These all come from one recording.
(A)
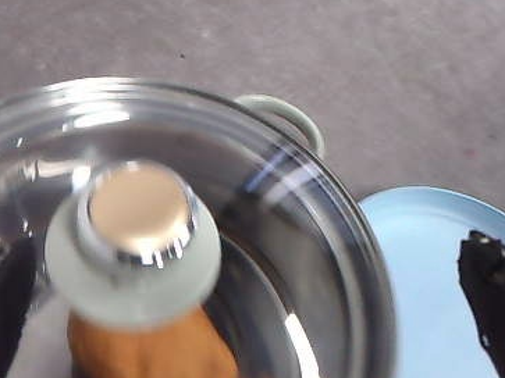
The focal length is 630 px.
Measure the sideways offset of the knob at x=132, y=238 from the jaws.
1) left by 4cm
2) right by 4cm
1) left by 4cm
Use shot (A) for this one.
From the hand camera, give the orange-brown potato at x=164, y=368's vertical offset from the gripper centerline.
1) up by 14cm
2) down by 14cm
2) down by 14cm
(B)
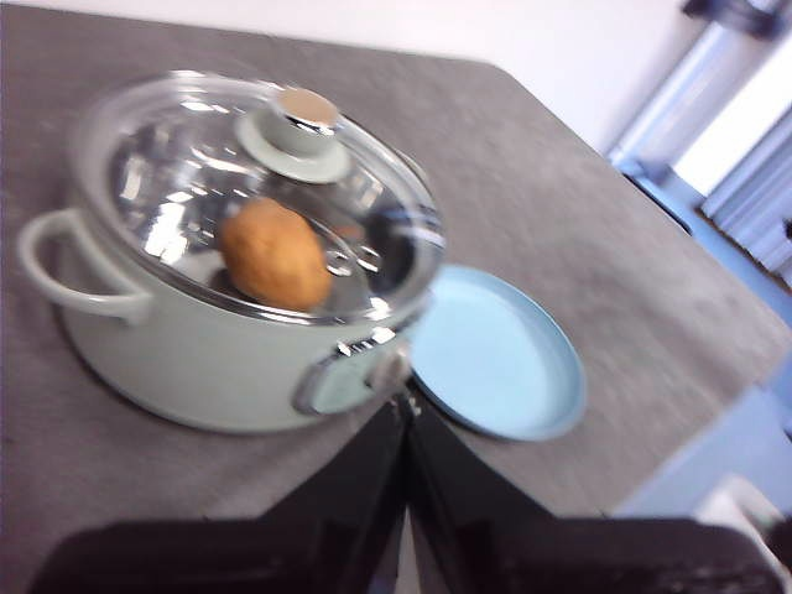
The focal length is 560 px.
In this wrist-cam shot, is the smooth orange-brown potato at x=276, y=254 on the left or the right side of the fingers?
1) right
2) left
2) left
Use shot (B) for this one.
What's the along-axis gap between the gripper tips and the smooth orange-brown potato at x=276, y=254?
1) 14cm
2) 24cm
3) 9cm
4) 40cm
2) 24cm
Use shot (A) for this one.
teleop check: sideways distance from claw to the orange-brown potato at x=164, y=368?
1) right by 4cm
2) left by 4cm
2) left by 4cm
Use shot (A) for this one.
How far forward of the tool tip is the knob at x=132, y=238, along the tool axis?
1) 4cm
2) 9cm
2) 9cm
